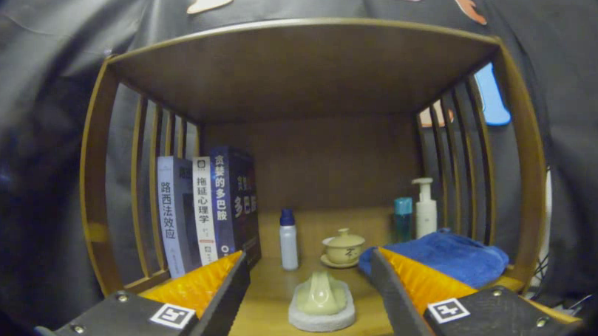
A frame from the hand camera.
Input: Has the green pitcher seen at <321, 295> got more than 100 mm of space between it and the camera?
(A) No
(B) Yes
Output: B
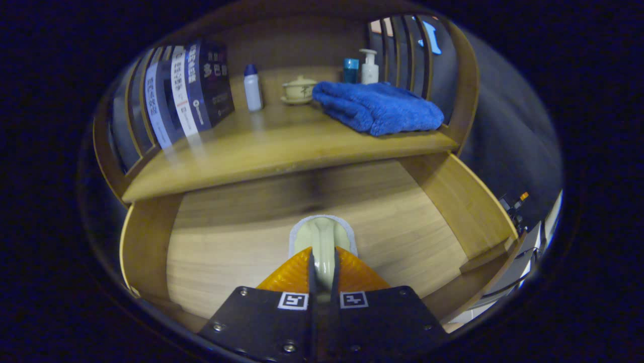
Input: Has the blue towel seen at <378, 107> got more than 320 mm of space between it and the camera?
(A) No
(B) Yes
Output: A
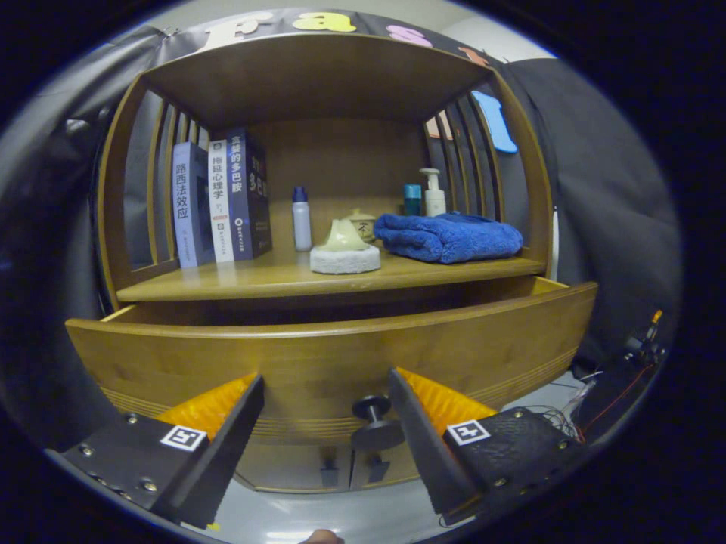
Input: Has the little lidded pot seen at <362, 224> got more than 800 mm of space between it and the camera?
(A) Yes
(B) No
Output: B
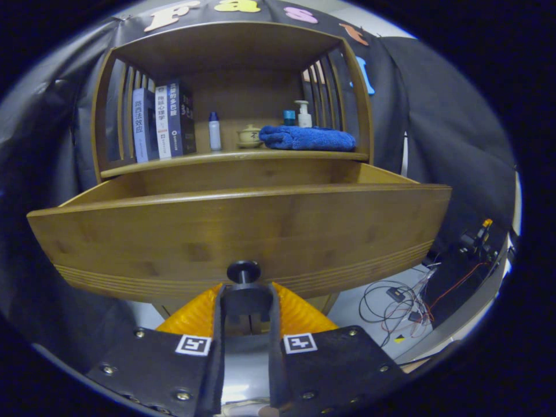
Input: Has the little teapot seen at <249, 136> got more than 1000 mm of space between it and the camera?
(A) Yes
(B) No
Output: B
